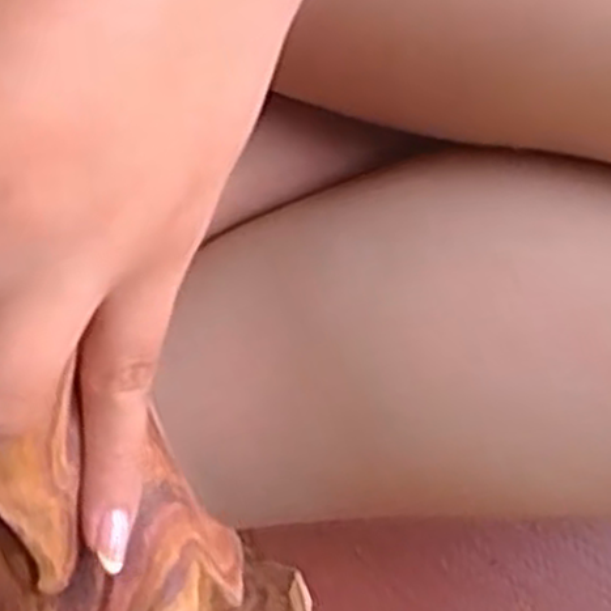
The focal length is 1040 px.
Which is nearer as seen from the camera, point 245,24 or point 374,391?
point 245,24

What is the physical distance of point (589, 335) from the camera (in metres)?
0.258

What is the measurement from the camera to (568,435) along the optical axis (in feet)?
0.878

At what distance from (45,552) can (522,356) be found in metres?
0.123

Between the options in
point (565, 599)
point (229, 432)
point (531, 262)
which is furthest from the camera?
point (565, 599)

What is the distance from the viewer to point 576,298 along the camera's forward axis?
0.257 metres

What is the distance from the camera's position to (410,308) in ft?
0.873

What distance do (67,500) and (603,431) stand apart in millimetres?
132

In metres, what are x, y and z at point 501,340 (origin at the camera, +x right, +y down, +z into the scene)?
(0.048, 0.009, 0.262)

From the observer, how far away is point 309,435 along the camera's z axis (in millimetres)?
284

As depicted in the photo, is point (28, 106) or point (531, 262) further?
point (531, 262)

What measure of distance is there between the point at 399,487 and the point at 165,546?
7.3 centimetres

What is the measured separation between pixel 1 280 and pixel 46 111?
3.2 centimetres

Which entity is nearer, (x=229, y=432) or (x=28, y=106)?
(x=28, y=106)

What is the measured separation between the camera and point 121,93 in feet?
0.623

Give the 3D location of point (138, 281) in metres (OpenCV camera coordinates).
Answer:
(-0.034, -0.005, 0.212)

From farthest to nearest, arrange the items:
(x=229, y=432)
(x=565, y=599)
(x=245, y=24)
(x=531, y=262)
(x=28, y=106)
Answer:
(x=565, y=599)
(x=229, y=432)
(x=531, y=262)
(x=245, y=24)
(x=28, y=106)

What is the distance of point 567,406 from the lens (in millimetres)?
265

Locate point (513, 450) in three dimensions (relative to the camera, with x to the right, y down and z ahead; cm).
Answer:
(5.2, 3.7, 27.1)

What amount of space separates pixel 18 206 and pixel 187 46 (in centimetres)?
4.5

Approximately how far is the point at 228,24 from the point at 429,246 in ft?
0.288

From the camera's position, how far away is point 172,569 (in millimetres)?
236

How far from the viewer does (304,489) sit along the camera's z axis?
0.293 meters
